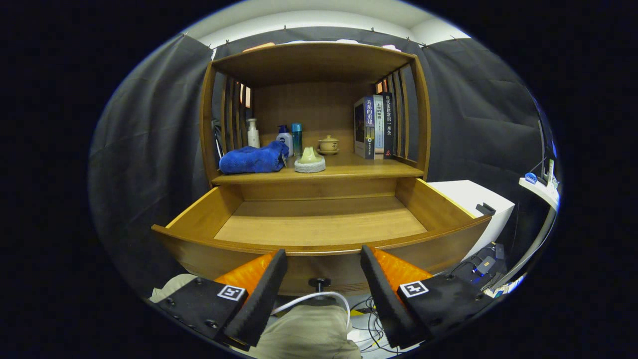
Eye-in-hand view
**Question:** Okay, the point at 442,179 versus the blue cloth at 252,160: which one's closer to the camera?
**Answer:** blue cloth at 252,160

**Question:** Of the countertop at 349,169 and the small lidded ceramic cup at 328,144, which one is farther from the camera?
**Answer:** small lidded ceramic cup

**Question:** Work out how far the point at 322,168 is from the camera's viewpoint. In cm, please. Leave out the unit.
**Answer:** 39.1

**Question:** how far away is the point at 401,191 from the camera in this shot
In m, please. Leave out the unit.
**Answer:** 0.453

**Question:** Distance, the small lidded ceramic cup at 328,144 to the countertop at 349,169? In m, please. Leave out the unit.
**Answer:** 0.241

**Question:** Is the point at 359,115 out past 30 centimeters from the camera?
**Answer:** yes

